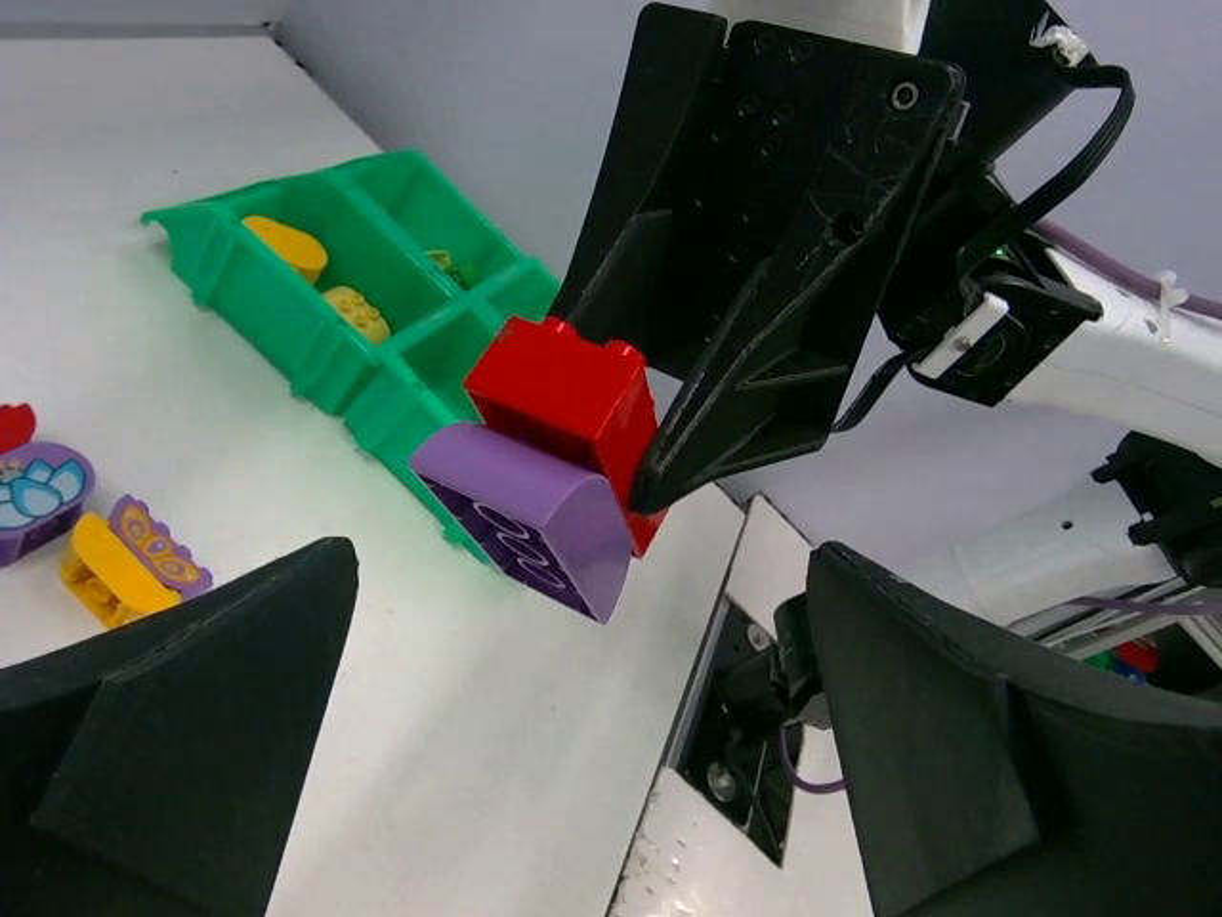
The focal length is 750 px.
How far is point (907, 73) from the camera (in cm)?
16.7
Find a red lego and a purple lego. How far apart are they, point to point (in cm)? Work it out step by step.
Red lego: pixel (569, 396), depth ~ 13.7 cm
Purple lego: pixel (545, 516), depth ~ 13.0 cm
Gap across the image ~ 2.2 cm
Depth gap = 13.7 - 13.0 = 0.7 cm
Straight-line distance = sqrt(gap across the image**2 + depth gap**2) = sqrt(2.2**2 + 0.7**2) = 2.3 cm
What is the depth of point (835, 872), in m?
0.600
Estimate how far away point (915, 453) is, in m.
0.789
